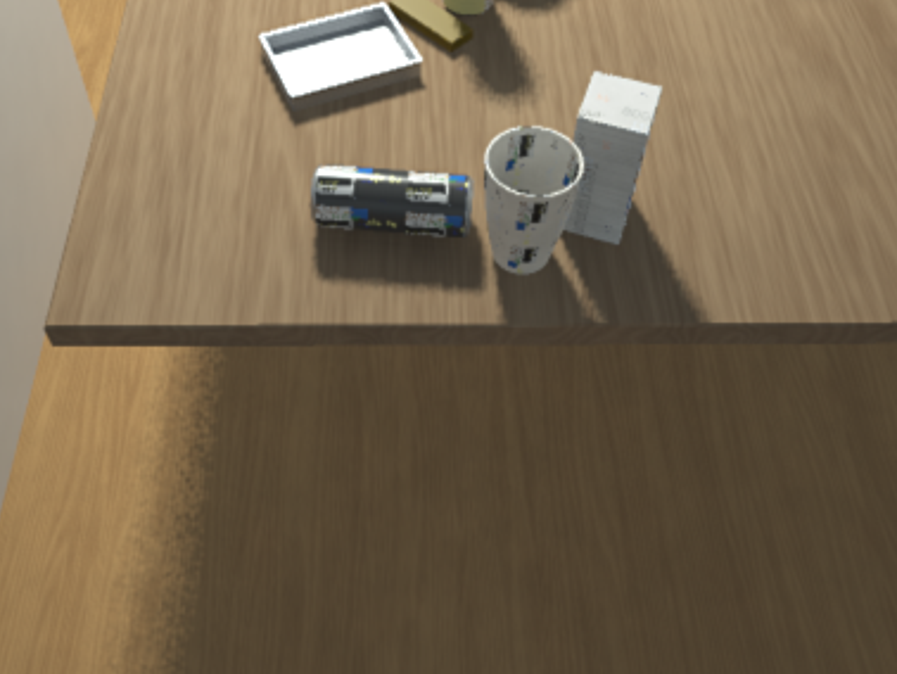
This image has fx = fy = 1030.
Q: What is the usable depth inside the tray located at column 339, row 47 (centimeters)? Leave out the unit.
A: 1.8
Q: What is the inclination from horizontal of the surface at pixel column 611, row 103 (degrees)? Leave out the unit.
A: 0
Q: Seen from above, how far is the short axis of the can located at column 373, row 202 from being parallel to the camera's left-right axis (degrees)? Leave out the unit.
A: 89
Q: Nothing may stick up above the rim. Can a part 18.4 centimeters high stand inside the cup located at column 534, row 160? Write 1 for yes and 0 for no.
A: 0
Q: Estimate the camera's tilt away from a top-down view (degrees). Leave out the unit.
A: 34
